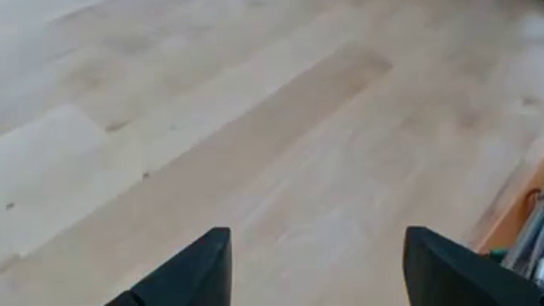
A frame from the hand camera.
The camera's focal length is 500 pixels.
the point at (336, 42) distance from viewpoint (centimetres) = 48.9
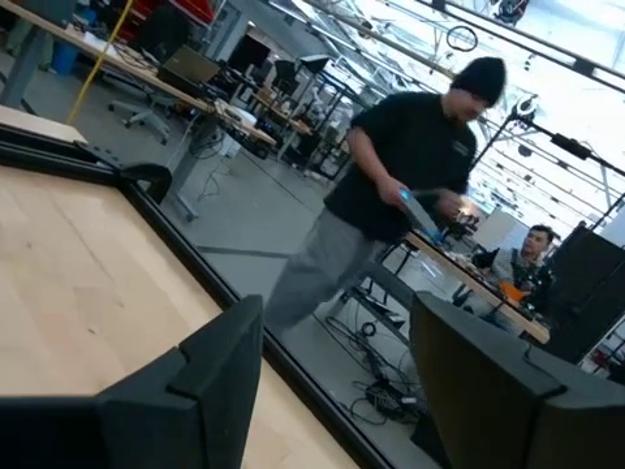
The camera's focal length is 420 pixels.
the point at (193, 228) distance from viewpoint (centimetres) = 293.5
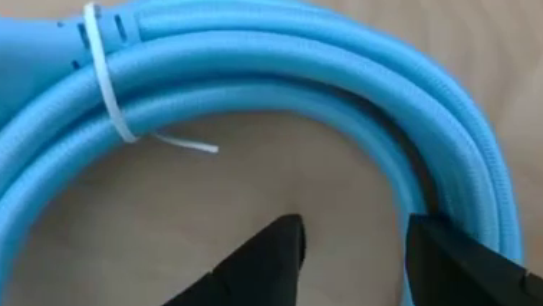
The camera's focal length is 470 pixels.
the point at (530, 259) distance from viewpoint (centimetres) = 10.2
